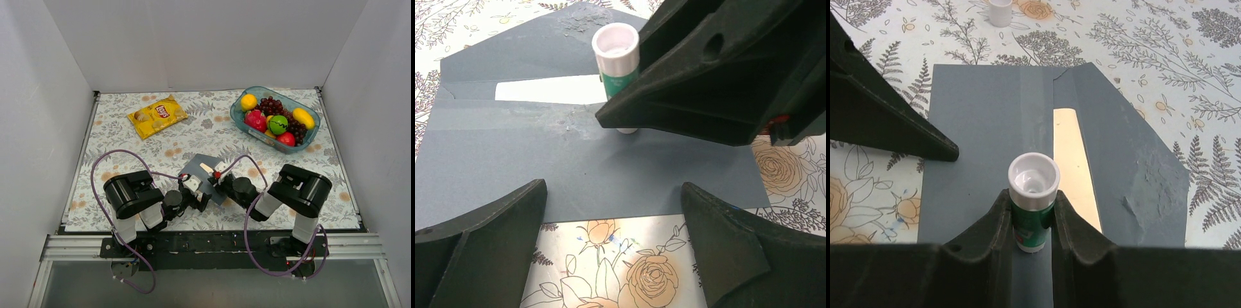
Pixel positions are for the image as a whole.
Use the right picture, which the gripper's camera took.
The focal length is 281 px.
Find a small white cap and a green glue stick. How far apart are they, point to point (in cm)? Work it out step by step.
Small white cap: at (999, 8), depth ≈ 23.1 cm
Green glue stick: at (1032, 201), depth ≈ 10.4 cm
Offset across the image ≈ 14.5 cm
Depth offset = 23.1 − 10.4 = 12.7 cm
Straight-line distance = √(offset across the image² + depth offset²) = √(14.5² + 12.7²) = 19.3 cm
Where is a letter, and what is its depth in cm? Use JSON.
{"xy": [1073, 152], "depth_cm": 19.6}
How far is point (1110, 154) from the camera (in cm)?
19.6
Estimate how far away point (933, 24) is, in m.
0.239
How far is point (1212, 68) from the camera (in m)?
0.259
